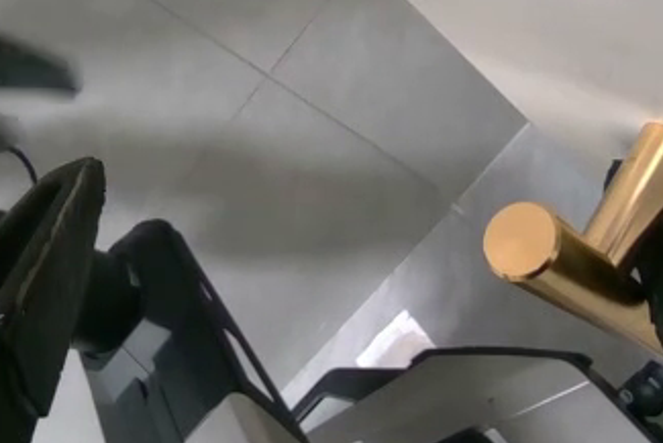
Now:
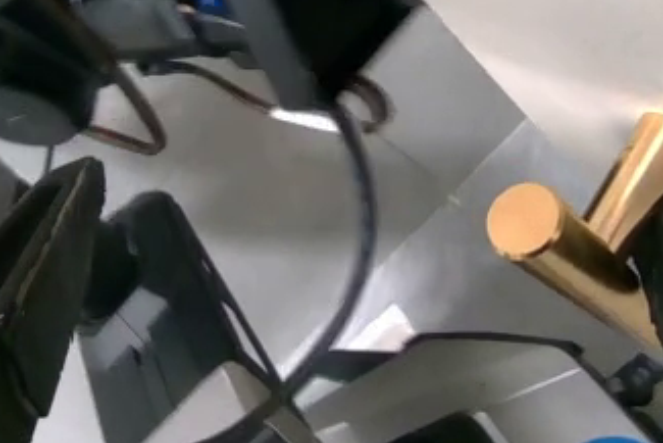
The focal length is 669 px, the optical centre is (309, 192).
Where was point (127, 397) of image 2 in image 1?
[135, 431]
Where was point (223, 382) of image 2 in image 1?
[229, 414]
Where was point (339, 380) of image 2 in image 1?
[348, 399]
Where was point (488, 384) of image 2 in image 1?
[497, 400]
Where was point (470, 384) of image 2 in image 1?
[479, 400]
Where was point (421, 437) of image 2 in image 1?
out of view
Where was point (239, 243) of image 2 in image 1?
[240, 267]
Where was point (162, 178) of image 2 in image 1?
[158, 207]
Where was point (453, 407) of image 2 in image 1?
[464, 424]
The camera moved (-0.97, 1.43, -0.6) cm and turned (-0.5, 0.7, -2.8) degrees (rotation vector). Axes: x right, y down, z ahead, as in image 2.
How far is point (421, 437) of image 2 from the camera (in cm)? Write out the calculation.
Same point in image 1: out of view, so can't triangulate
Estimated depth ≈ 60.0 cm
